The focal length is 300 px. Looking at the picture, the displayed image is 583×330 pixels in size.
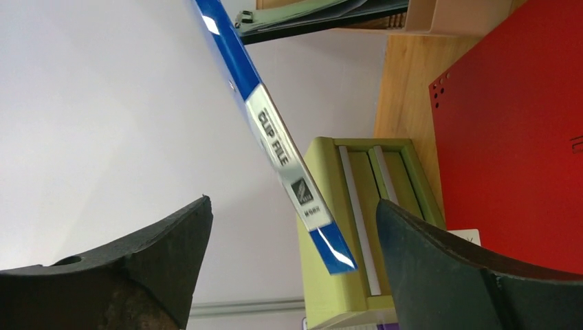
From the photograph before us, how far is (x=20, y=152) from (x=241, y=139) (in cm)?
47.2

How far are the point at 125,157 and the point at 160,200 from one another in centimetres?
12.9

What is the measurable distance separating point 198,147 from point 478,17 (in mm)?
567

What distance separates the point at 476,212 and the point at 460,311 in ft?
1.04

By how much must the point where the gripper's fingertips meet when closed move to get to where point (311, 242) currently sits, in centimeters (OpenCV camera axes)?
(2.4, 10.1, 32.2)

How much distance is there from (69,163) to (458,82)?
773 millimetres

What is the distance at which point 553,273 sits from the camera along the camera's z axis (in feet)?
0.21

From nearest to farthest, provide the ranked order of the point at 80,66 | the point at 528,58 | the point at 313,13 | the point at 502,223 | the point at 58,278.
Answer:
the point at 58,278 → the point at 528,58 → the point at 502,223 → the point at 313,13 → the point at 80,66

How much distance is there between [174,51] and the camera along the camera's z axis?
0.59m

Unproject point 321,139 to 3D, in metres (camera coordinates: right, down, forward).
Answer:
(0.041, -0.047, 0.504)

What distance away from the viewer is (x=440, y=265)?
84mm

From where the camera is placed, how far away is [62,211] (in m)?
0.70

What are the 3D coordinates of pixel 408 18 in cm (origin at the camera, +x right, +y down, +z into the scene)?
(14.1, -18.8, 37.3)

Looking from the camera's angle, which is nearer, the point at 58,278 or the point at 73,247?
the point at 58,278

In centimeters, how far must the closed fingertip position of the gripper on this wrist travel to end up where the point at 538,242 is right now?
25.6

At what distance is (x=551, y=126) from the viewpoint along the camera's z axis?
258mm

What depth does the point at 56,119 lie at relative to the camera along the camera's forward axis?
61.5 centimetres

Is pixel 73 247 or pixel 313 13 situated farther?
pixel 73 247

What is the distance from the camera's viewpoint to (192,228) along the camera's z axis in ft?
0.39

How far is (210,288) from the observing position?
854mm

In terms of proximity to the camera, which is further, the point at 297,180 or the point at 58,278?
the point at 297,180

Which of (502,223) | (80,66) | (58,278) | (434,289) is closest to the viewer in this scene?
(58,278)

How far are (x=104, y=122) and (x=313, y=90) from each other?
456mm

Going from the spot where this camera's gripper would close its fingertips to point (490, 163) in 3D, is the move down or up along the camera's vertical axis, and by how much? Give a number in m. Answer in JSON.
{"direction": "up", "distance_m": 0.022}

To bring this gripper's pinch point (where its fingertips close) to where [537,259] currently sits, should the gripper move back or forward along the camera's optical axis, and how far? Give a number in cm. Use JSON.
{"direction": "forward", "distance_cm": 11.9}

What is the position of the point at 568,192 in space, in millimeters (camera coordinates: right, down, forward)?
(225, 20, 244)

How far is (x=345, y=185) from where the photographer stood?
46.4cm
